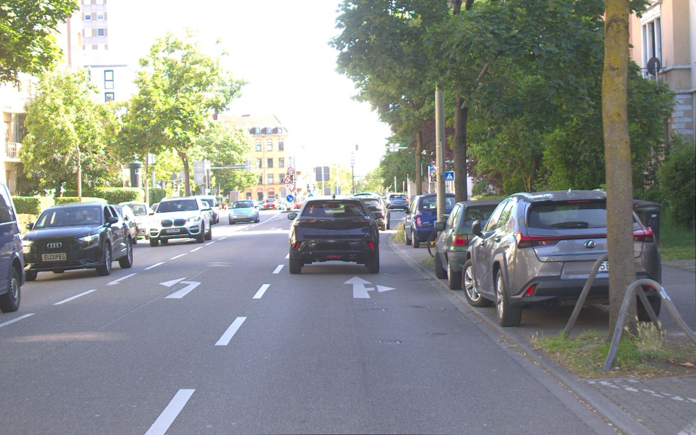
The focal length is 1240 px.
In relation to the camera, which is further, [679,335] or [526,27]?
[526,27]

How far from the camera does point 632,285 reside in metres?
11.3

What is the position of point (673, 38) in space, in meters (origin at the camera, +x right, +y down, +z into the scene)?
(12.03, -6.37, 45.60)

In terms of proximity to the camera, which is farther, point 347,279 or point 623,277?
point 347,279

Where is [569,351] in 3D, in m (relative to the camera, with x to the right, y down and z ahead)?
(2.09, 1.29, 11.62)

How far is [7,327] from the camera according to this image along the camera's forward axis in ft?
51.1

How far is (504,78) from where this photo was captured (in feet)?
83.5

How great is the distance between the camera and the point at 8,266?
16.6 m

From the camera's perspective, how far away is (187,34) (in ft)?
225

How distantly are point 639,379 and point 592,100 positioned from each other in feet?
39.1

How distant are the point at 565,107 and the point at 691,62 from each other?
2085 cm

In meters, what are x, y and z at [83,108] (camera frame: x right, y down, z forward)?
(-8.23, -3.25, 39.05)

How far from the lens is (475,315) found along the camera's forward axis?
16055 mm

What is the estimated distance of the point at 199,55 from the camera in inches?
2684

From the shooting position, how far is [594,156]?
983 inches

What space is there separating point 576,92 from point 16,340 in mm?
11195

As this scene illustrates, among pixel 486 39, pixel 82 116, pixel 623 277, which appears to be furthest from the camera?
pixel 82 116

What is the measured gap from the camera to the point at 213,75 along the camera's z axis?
6635cm

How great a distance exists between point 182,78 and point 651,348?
190ft

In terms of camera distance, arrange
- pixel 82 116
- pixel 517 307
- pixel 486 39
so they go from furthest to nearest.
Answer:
1. pixel 82 116
2. pixel 486 39
3. pixel 517 307

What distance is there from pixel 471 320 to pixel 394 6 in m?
10.4

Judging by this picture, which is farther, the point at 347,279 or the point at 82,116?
the point at 82,116

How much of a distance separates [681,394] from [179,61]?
60943 millimetres
